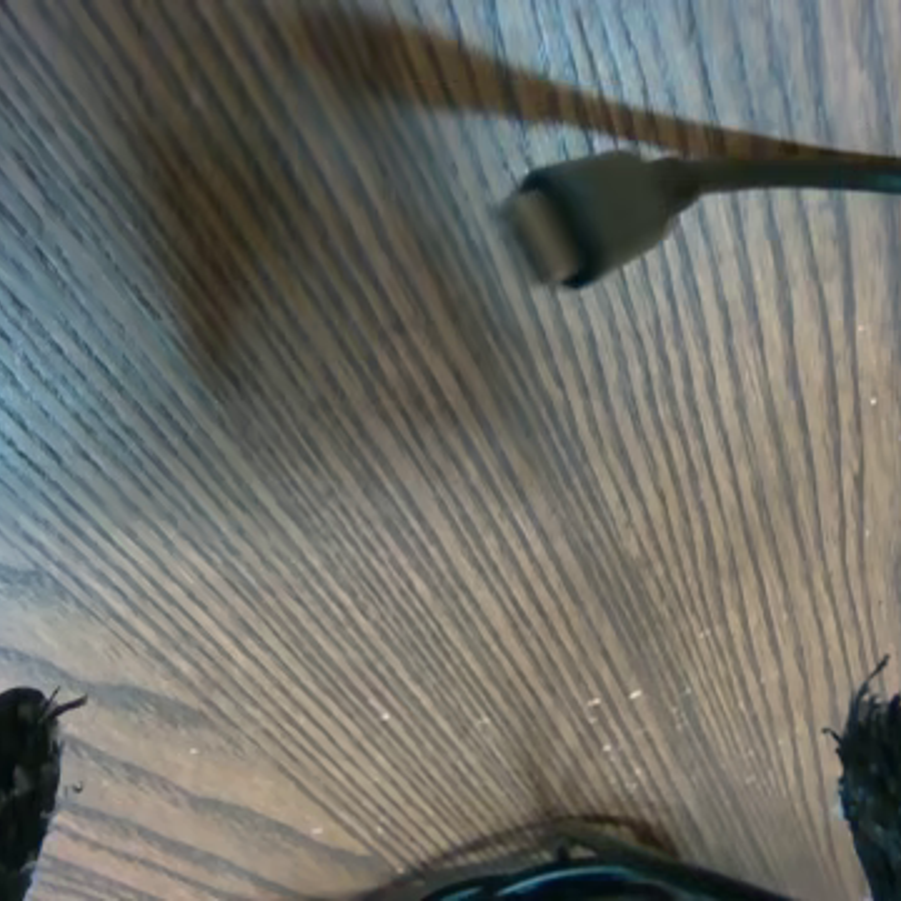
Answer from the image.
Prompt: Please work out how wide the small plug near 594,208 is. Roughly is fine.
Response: 17mm.

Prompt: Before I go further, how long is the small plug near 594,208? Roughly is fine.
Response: 28mm.

